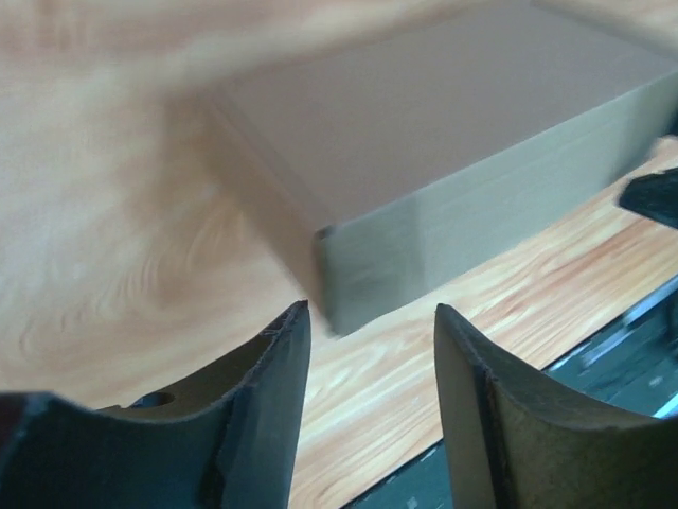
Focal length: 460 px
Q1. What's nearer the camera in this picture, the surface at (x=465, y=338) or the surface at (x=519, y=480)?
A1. The surface at (x=519, y=480).

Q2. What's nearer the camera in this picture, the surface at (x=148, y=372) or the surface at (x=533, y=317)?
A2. The surface at (x=148, y=372).

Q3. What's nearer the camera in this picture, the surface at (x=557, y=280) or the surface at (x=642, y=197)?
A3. The surface at (x=642, y=197).

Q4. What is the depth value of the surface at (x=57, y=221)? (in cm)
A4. 18.7 cm.

